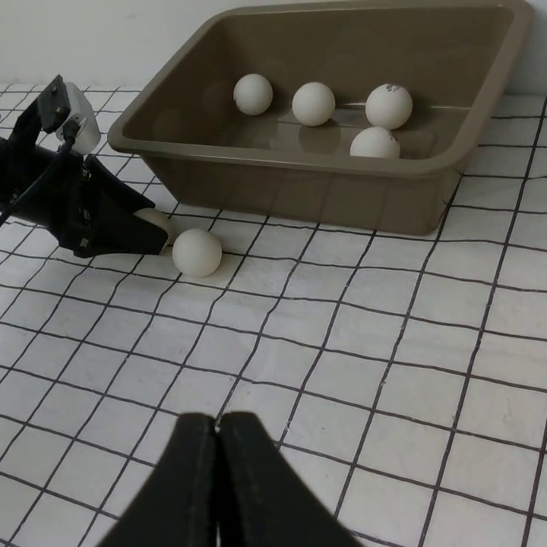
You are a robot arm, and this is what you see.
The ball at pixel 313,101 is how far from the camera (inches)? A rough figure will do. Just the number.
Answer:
26
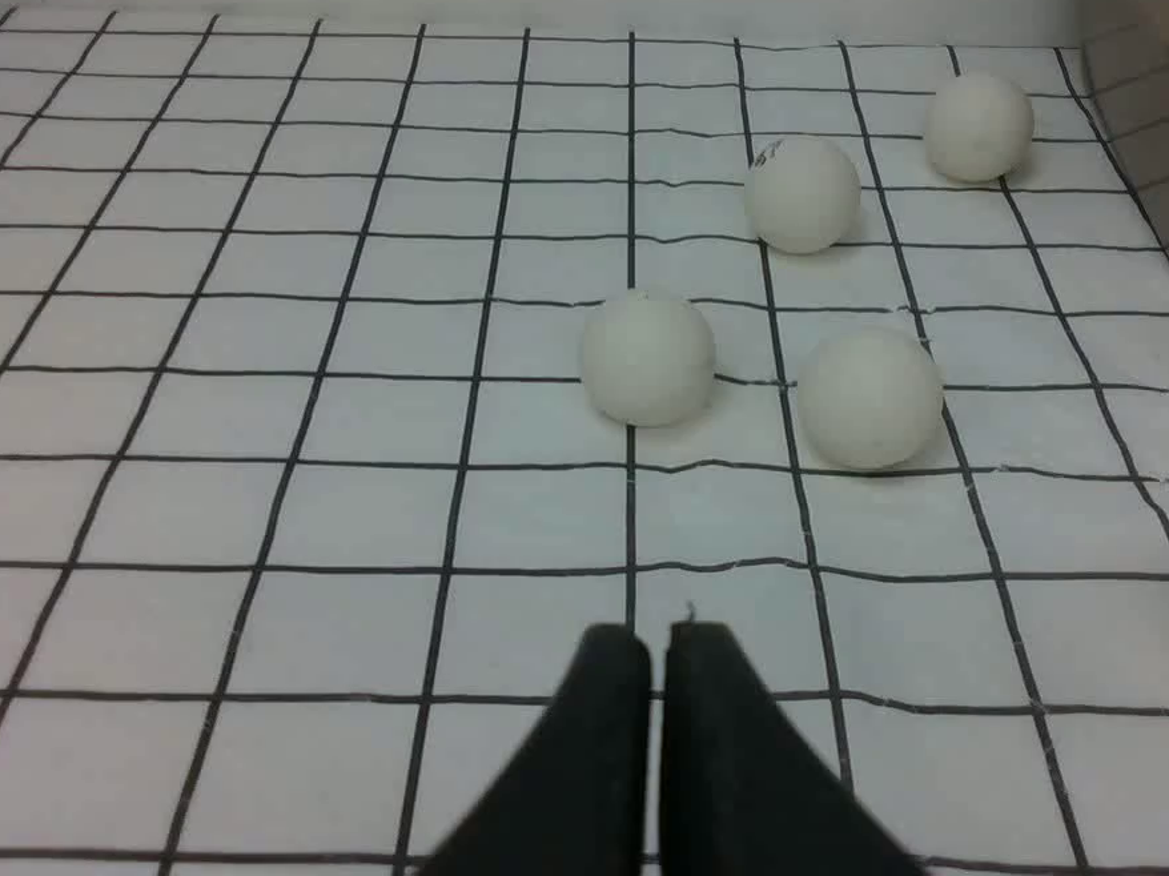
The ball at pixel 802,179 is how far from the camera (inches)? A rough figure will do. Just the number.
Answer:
16
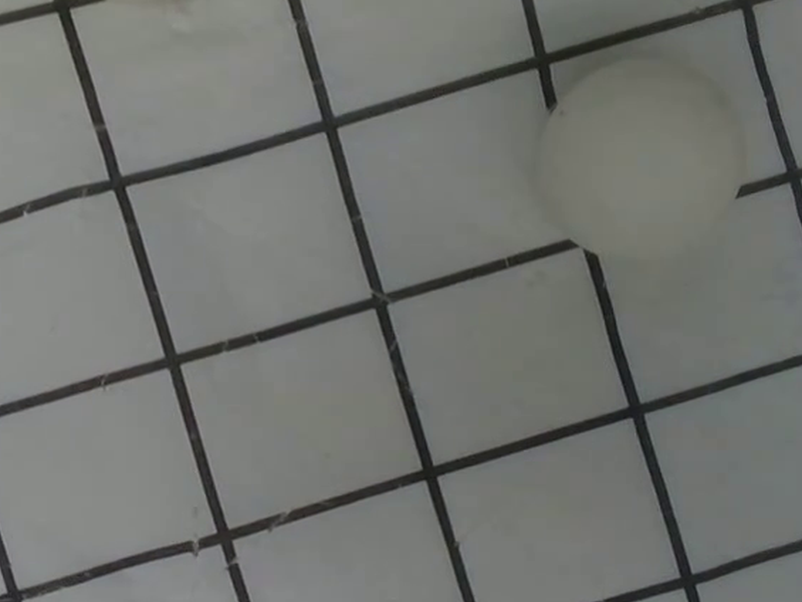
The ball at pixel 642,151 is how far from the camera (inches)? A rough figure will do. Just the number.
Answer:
10
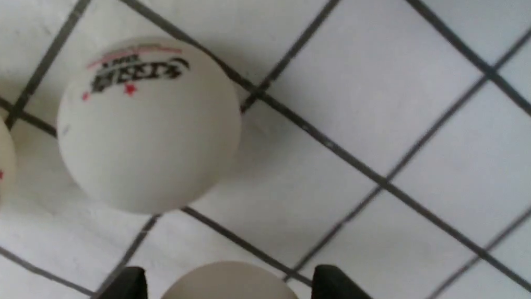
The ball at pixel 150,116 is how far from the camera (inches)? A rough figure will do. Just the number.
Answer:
4
